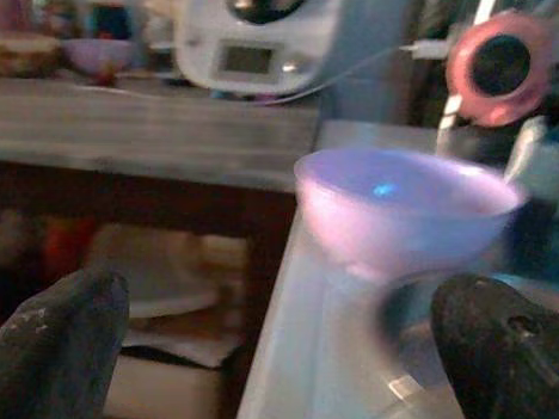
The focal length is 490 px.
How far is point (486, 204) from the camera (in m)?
0.340
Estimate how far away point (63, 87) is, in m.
0.884
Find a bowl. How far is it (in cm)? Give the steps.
Pixel: (382, 219)
Endpoints: (302, 213), (514, 213)
Size in pixels = 514 - 302 = 212 px
Actual size: about 13.0 cm
Depth = focal length * actual size / size in pixels = 490 * 13.0 / 212 = 30.0 cm
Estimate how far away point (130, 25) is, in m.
1.118
